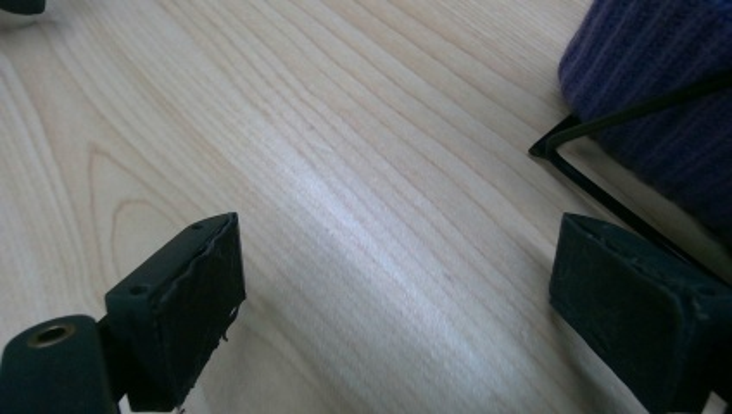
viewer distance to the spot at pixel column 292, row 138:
13cm
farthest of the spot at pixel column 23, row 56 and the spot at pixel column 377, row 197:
the spot at pixel column 23, row 56
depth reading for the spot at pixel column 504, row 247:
11cm
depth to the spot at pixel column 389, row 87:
14cm
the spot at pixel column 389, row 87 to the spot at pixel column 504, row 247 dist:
7cm
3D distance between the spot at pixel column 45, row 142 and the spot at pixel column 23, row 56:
6cm
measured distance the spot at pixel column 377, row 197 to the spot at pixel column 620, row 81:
7cm
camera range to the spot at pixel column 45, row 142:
14cm
